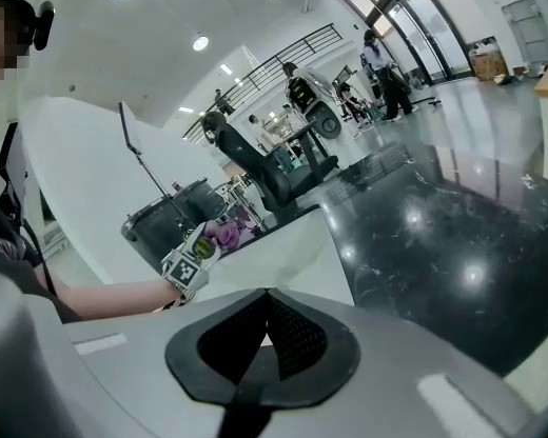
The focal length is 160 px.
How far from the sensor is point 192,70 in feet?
11.192

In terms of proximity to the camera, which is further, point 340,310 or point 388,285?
point 388,285

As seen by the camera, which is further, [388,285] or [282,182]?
[282,182]

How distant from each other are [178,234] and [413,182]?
1.556m

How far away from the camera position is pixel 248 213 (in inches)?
19.33

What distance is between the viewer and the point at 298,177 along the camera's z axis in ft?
3.475

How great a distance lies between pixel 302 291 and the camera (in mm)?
217

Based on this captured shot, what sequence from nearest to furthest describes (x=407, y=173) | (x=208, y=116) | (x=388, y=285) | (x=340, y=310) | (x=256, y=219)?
1. (x=340, y=310)
2. (x=388, y=285)
3. (x=407, y=173)
4. (x=256, y=219)
5. (x=208, y=116)

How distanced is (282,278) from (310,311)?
198mm

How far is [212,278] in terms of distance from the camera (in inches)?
17.42

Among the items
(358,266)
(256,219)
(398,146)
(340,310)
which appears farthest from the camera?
(256,219)

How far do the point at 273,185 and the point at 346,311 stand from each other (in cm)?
96.8

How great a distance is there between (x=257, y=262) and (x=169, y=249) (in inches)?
46.98

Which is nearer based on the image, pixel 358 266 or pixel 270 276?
pixel 358 266

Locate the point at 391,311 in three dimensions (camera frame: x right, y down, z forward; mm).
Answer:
(108, 86, 118)

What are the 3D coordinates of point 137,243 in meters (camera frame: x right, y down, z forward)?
(-1.134, 0.220, 1.073)

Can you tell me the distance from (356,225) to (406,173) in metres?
0.151

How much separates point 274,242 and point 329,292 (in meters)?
0.219

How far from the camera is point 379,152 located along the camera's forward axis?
0.384m

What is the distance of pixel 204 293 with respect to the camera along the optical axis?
15.60 inches

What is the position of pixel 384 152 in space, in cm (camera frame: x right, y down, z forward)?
(30.3, -17.9, 36.8)

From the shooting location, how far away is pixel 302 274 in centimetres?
24.5

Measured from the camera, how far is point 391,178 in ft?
0.876
